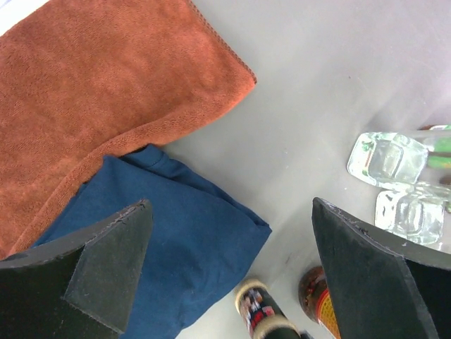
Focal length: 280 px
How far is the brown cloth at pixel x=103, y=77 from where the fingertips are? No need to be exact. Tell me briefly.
My estimate: 18 cm.

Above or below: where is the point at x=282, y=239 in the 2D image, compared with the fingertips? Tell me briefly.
In the 2D image, the point at x=282, y=239 is below the fingertips.

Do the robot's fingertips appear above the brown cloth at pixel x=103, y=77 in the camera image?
No.

